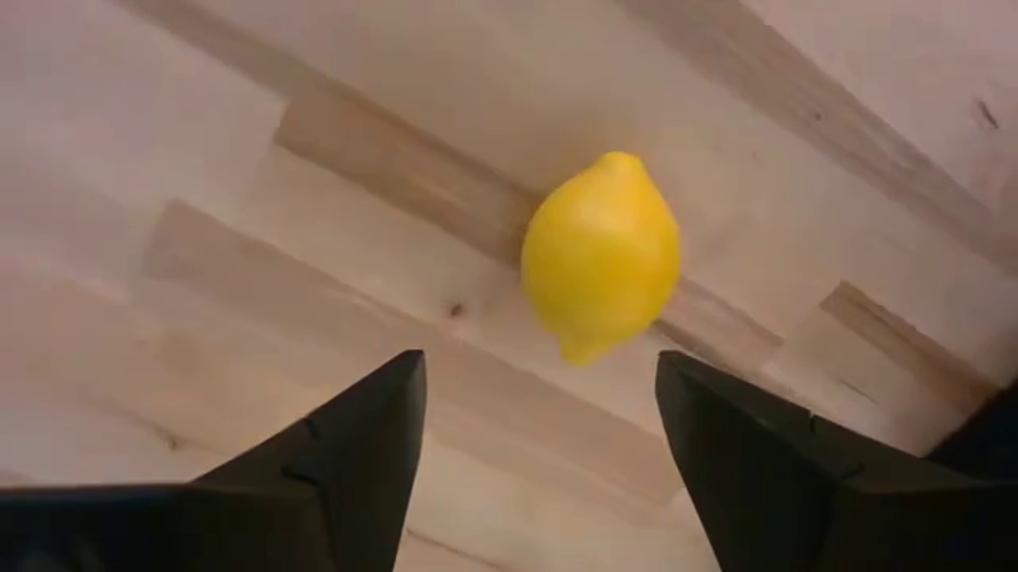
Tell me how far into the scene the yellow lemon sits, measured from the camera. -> About 130mm.
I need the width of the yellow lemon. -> About 44mm.
